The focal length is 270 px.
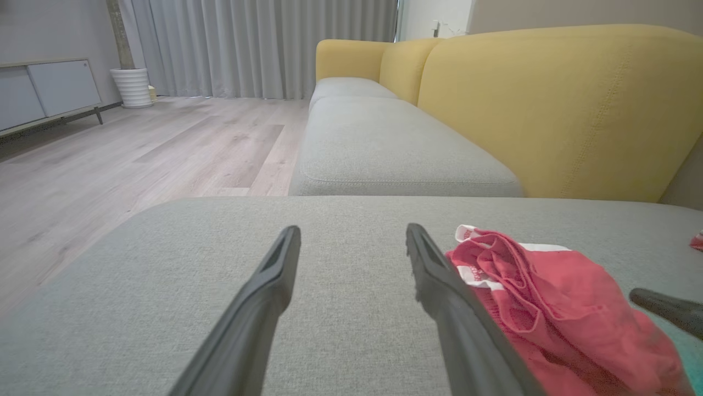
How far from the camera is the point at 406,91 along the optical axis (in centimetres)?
168.1

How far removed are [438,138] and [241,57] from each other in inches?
133.40

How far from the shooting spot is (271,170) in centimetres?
146.5

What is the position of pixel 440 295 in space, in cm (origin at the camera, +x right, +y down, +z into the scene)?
(2.5, 2.4, 7.6)

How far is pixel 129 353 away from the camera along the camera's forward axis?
0.654 feet

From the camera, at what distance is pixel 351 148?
0.687 metres

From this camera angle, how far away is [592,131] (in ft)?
1.761

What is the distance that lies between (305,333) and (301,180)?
17.27 inches

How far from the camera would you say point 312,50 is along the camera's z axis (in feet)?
10.816

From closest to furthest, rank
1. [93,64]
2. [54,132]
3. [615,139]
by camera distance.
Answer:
1. [615,139]
2. [54,132]
3. [93,64]

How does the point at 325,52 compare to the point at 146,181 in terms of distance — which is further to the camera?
the point at 325,52

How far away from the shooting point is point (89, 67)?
194.6 cm

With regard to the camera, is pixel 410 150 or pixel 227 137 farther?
pixel 227 137

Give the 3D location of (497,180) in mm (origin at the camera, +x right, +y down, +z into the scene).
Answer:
(345, -71, 632)

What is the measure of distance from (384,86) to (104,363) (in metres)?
2.484

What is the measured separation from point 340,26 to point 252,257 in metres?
3.679

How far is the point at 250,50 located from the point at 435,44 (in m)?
2.680

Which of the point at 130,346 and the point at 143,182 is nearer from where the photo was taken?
the point at 130,346

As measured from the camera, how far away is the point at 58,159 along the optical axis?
1.465 metres

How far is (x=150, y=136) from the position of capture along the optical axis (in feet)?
6.215

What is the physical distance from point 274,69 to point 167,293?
3709 millimetres

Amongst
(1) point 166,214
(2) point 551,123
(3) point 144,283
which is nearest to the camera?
(3) point 144,283

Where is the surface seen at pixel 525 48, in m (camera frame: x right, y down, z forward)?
(0.483, -0.448, 0.722)
